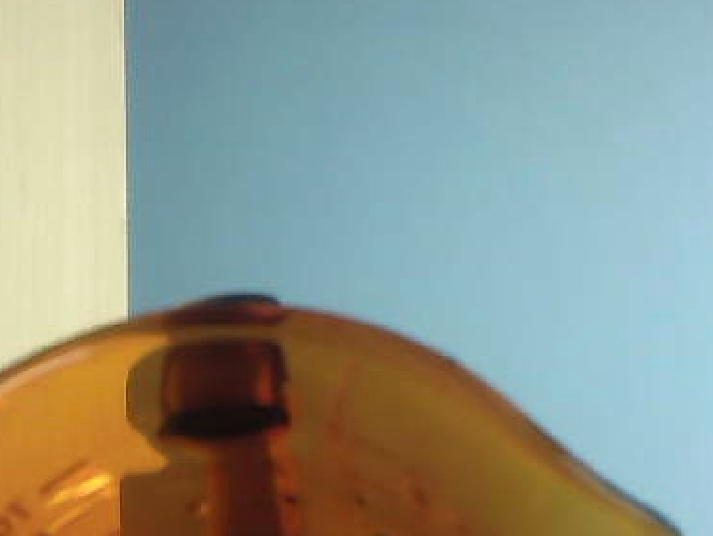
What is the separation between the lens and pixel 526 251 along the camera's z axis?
628 millimetres

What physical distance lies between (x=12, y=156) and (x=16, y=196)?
2.4cm

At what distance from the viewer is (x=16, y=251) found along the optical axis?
51.4 cm

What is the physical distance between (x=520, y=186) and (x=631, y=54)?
0.122 meters

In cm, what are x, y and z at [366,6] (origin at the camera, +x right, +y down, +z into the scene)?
(0.7, -19.9, 67.0)

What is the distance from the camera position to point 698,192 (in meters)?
0.617

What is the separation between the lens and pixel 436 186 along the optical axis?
644 millimetres

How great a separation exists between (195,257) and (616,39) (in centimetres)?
34.9

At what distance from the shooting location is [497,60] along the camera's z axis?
2.124ft

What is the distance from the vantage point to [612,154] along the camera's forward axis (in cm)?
62.8

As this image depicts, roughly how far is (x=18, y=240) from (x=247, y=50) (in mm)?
252

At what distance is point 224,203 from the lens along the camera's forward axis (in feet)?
2.186

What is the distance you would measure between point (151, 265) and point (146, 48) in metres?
0.173

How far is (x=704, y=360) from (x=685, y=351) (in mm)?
14

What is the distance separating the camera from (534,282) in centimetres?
62.5

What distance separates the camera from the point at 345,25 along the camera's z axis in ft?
2.199

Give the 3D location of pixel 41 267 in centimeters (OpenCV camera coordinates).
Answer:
(-19.6, -0.1, 53.9)

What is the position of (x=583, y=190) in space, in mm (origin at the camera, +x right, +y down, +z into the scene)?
(163, -55, 628)
